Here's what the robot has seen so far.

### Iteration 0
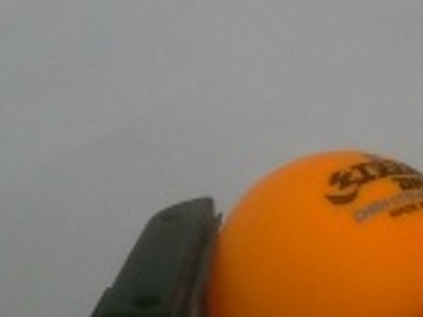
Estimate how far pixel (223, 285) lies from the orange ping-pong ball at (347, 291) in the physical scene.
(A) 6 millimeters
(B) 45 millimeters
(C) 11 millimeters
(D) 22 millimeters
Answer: D

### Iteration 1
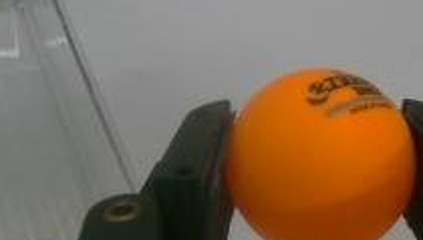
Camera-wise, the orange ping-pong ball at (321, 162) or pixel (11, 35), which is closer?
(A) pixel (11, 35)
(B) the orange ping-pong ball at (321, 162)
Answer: B
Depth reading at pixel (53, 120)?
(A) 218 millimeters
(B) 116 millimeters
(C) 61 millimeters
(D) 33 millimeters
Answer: A
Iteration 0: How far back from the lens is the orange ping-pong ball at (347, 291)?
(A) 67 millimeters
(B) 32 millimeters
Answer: A
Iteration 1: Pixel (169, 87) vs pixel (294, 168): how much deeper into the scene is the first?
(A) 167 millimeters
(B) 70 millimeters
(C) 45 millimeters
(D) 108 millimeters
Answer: A
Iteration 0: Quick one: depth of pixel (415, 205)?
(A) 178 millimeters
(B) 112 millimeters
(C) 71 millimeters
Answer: C
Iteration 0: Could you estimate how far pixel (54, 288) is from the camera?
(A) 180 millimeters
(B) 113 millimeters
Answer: A
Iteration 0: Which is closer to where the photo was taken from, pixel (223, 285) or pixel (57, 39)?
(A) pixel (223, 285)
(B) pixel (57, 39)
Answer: A
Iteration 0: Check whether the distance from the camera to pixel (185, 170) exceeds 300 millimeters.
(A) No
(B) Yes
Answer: A
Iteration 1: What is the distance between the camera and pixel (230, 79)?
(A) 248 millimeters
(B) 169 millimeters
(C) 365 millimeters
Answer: A
